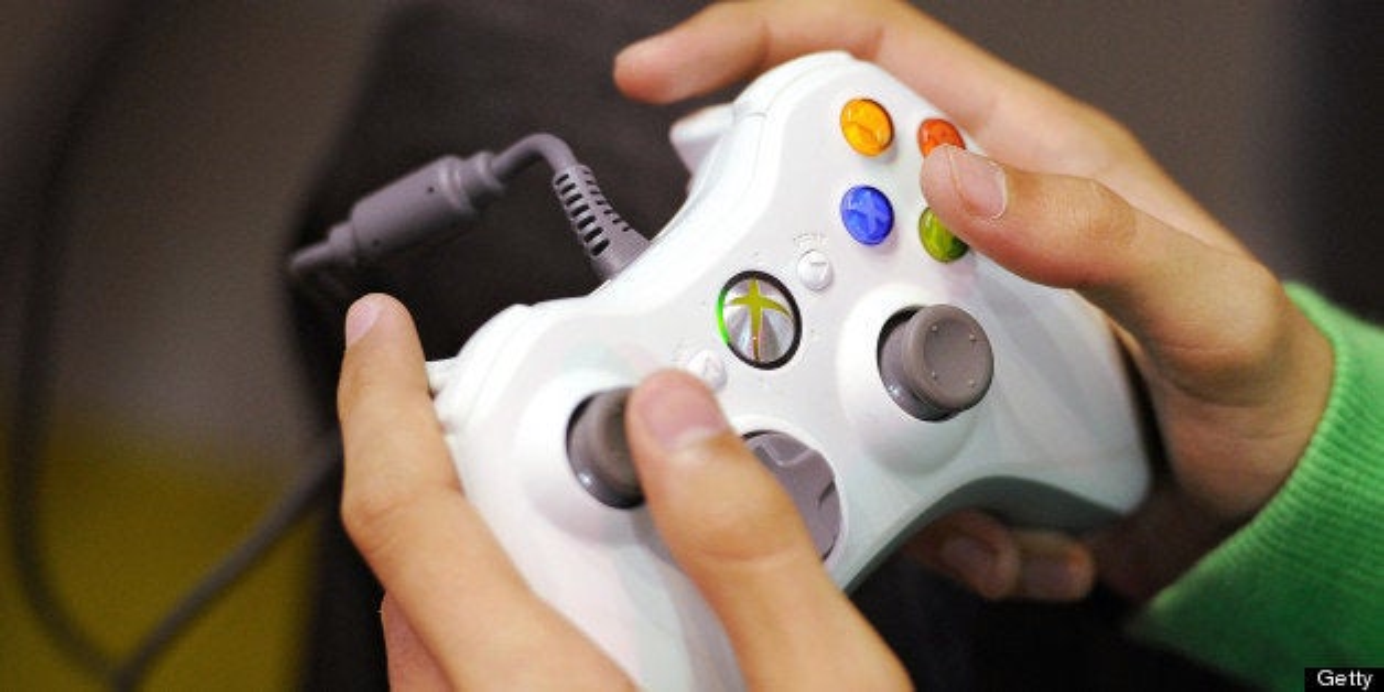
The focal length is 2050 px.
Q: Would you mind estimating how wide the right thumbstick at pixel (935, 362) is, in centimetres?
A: About 1.8 cm, judging by the image.
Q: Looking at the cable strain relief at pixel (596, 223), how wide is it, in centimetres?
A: 0.8 cm, roughly.
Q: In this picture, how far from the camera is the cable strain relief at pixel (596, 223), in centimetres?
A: It's 34.6 cm away.
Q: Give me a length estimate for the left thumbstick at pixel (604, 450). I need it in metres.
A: It's about 0.016 m long.
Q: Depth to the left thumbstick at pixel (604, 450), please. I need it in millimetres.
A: The camera is 300 mm from the left thumbstick at pixel (604, 450).
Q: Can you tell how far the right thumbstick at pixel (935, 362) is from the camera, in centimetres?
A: It's 32.6 cm away.
